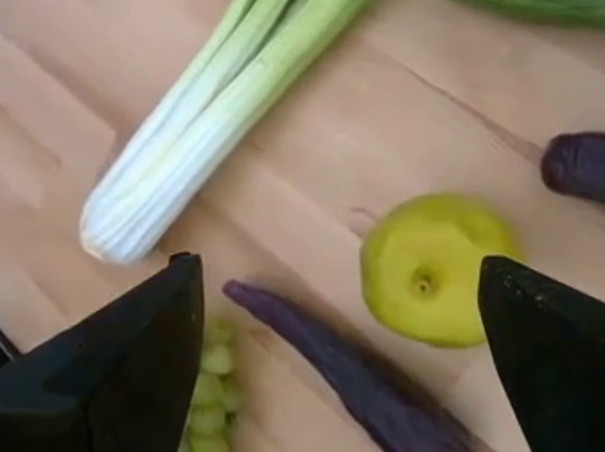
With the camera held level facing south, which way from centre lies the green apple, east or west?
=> West
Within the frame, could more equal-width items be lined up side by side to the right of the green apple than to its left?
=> No
